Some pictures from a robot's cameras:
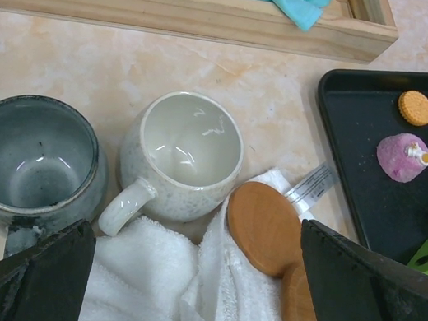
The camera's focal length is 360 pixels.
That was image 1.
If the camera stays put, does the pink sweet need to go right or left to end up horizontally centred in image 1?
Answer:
Left.
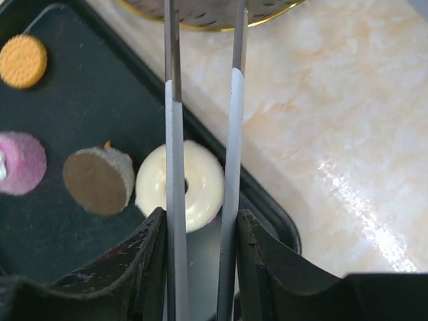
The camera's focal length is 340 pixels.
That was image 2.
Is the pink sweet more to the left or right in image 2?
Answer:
Left.
